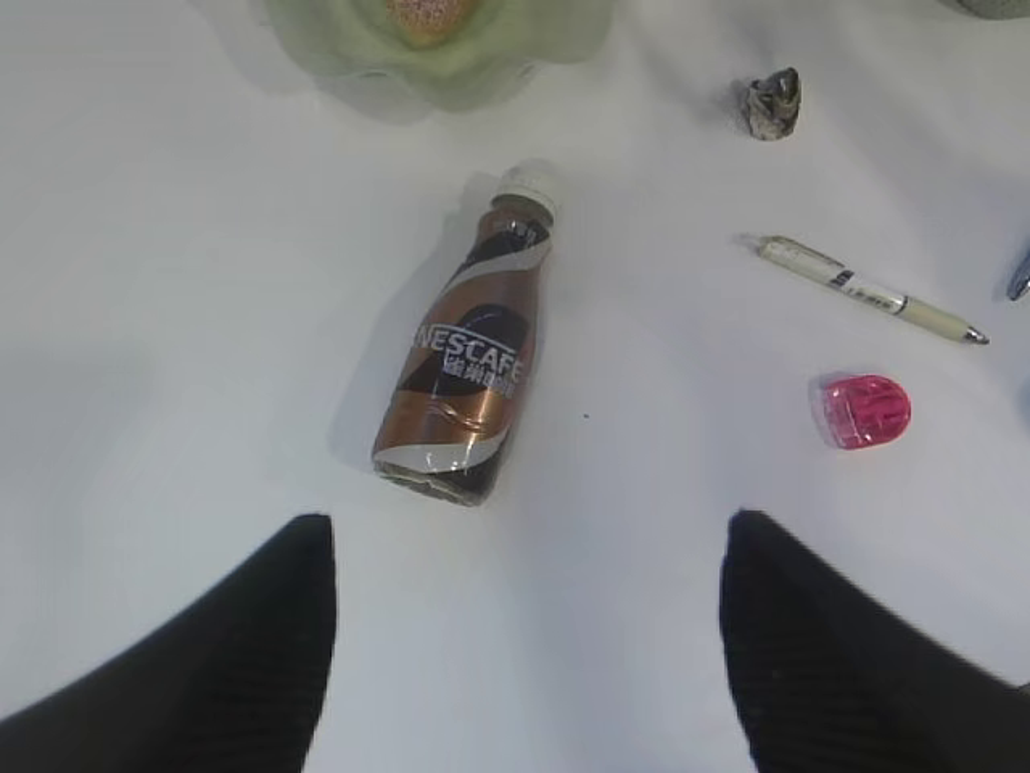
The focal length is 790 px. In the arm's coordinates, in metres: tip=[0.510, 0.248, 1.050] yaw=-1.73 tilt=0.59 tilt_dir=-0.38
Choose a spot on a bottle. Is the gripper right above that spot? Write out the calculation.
Bottle: at (459, 395)
Going straight down, the gripper lands at: (438, 537)
Gap right in the picture ≈ 0.004 m
Gap up in the picture ≈ 0.061 m
Picture right, in the arm's axes = (cos(yaw), sin(yaw)) = (cos(-1.73), sin(-1.73)) = (-0.159, -0.987)
Picture up, in the arm's axes = (-sin(yaw), cos(yaw)) = (0.987, -0.159)
Move = gap right · picture right + gap up · picture up = 0.004 · (-0.159, -0.987) + 0.061 · (0.987, -0.159) = (0.060, -0.014) m
New position = tip + move = (0.510, 0.248) + (0.060, -0.014) = (0.570, 0.234) m
Distance to move = √(0.060² + (-0.014)²) = 0.062 m
Lined up (within 0.02 m)? 0.062 ≥ 0.02, so no
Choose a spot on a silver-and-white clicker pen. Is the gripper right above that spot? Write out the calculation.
Silver-and-white clicker pen: at (781, 250)
Going straight down, the gripper lands at: (438, 537)
Gap right in the picture ≈ 0.183 m
Gap up in the picture ≈ 0.156 m
Picture right, in the arm's axes = (cos(yaw), sin(yaw)) = (cos(-1.73), sin(-1.73)) = (-0.159, -0.987)
Picture up, in the arm's axes = (-sin(yaw), cos(yaw)) = (0.987, -0.159)
Move = gap right · picture right + gap up · picture up = 0.183 · (-0.159, -0.987) + 0.156 · (0.987, -0.159) = (0.125, -0.205) m
New position = tip + move = (0.510, 0.248) + (0.125, -0.205) = (0.635, 0.043) m
Distance to move = √(0.125² + (-0.205)²) = 0.240 m
Lined up (within 0.02 m)? 0.240 ≥ 0.02, so no
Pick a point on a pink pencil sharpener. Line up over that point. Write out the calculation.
Pink pencil sharpener: at (866, 411)
Going straight down, the gripper lands at: (438, 537)
Gap right in the picture ≈ 0.221 m
Gap up in the picture ≈ 0.067 m
Picture right, in the arm's axes = (cos(yaw), sin(yaw)) = (cos(-1.73), sin(-1.73)) = (-0.159, -0.987)
Picture up, in the arm's axes = (-sin(yaw), cos(yaw)) = (0.987, -0.159)
Move = gap right · picture right + gap up · picture up = 0.221 · (-0.159, -0.987) + 0.067 · (0.987, -0.159) = (0.031, -0.229) m
New position = tip + move = (0.510, 0.248) + (0.031, -0.229) = (0.541, 0.019) m
Distance to move = √(0.031² + (-0.229)²) = 0.231 m
Lined up already (within 0.02 m)? 0.231 ≥ 0.02, so no
